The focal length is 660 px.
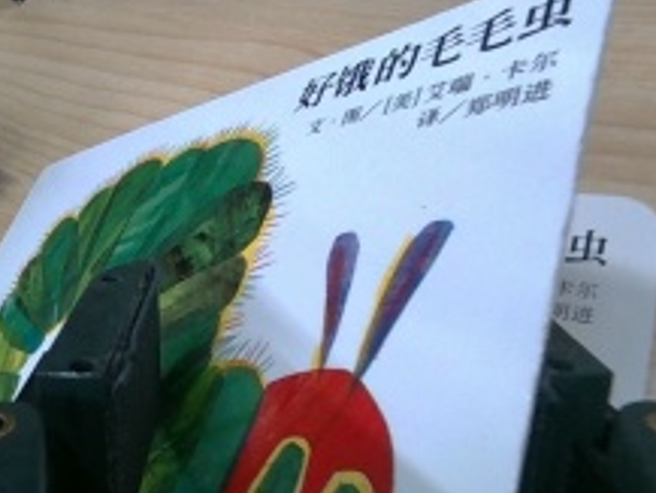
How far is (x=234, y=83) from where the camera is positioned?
22.6 cm

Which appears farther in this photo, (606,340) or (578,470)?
(606,340)

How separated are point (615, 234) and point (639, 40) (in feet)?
0.185

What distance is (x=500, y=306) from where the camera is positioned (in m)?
0.070

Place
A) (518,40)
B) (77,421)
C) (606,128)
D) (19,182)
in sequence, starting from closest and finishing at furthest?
(77,421), (518,40), (606,128), (19,182)

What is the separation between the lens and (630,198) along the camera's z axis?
152mm

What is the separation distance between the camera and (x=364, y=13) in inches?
8.62

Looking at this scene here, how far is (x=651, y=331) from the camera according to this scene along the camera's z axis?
136mm

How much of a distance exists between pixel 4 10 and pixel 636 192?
0.321m

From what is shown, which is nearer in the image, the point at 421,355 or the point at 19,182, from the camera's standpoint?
the point at 421,355

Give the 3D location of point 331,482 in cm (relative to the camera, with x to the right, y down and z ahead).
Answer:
(0.0, 2.6, 7.1)

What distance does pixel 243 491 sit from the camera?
0.254ft

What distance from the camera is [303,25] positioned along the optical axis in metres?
0.228

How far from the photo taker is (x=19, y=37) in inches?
12.23

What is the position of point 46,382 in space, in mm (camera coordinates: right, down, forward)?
(-30, 15, 67)

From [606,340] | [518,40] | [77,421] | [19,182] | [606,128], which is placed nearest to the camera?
[77,421]

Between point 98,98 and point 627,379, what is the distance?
0.209 metres

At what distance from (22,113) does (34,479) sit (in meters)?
0.252

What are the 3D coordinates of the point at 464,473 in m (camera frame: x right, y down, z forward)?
(0.013, 0.021, 0.063)

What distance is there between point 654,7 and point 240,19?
0.439ft

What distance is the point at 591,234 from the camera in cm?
15.1

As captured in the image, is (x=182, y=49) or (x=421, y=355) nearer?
(x=421, y=355)

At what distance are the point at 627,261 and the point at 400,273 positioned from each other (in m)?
0.084
